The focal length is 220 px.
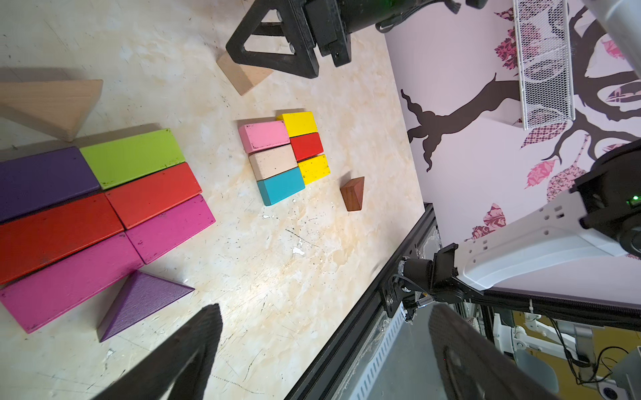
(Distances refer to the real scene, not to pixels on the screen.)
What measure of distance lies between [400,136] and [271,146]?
18.30 inches

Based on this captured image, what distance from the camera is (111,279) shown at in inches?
6.15

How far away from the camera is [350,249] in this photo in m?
0.39

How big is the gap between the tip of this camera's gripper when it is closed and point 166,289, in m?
0.14

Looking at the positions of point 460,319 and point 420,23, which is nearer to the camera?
point 460,319

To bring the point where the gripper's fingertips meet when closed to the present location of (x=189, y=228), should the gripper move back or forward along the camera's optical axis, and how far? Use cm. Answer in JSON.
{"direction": "forward", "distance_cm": 10.1}

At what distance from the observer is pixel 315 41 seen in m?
0.18

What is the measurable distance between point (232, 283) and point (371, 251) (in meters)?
0.28

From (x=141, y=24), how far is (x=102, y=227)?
0.17m

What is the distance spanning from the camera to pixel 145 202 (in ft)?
0.57

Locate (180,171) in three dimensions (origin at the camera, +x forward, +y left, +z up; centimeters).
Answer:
(19.6, 12.5, 1.7)

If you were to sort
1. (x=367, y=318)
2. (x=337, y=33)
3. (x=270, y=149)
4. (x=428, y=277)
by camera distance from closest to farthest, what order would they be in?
(x=337, y=33)
(x=270, y=149)
(x=367, y=318)
(x=428, y=277)

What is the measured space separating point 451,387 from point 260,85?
0.32 m

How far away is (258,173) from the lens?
0.858 feet

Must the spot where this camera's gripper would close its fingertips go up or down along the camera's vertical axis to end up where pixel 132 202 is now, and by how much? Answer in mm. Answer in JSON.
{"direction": "up", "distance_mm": 43}

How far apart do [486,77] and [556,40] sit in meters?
0.13

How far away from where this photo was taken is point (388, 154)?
1.824ft

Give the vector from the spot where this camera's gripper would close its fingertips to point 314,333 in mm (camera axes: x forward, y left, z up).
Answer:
(212, 11, -132)

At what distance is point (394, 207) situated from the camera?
1.781ft

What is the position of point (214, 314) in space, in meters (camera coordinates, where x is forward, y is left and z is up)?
(0.099, 0.048, -0.051)

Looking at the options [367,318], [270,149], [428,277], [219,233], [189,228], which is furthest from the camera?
[428,277]

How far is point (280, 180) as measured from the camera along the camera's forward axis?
0.908 feet

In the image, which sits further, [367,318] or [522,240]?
[367,318]

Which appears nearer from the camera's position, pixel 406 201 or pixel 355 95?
pixel 355 95

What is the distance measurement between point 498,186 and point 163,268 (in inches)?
30.82

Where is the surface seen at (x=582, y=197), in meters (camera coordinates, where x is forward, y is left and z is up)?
(0.248, -0.289, -0.006)

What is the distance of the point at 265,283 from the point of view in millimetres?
262
